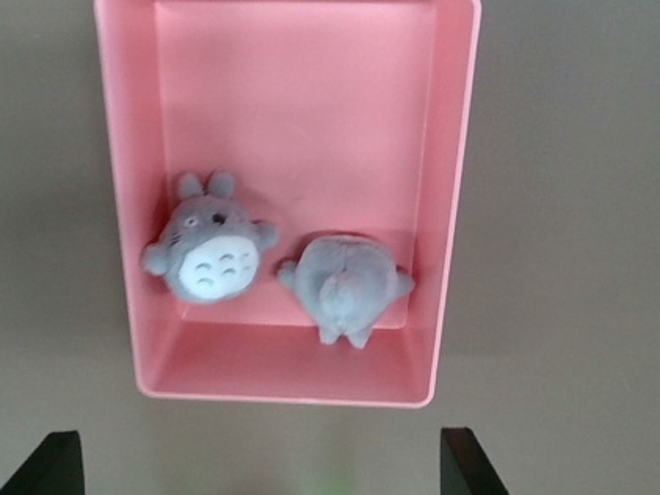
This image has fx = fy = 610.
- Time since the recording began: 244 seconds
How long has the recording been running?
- 244 seconds
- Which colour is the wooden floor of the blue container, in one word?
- Pink
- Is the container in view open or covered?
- The container is open, with no lid on it.
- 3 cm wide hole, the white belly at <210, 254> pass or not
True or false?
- False
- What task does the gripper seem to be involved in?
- Picking or placing plush toys
